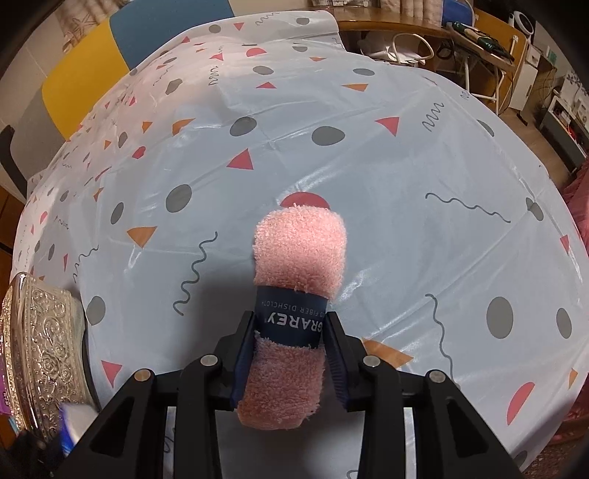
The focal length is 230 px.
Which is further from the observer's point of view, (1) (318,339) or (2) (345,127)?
(2) (345,127)

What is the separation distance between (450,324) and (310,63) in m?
0.39

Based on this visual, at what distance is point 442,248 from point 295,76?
0.933ft

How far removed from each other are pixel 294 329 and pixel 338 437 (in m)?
0.09

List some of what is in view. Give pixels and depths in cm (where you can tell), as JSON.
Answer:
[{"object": "rolled pink dishcloth", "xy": [294, 306], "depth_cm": 9.9}, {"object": "embossed silver tray", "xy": [40, 339]}]

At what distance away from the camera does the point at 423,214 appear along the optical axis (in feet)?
0.48

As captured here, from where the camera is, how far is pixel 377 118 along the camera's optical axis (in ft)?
0.62

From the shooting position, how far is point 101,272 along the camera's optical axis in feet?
0.60

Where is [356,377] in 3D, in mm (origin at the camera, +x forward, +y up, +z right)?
(69, -42, 24)

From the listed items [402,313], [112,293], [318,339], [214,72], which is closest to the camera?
[318,339]

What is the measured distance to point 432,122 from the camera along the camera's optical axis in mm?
175

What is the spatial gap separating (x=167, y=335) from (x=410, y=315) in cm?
17.5

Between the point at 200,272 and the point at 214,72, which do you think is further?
the point at 214,72

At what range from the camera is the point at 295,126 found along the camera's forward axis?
0.657ft

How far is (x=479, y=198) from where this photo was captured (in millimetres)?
141

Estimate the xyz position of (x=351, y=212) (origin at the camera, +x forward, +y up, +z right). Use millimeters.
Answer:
(158, 32, 45)

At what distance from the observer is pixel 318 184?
6.76 inches

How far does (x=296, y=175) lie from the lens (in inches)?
7.02
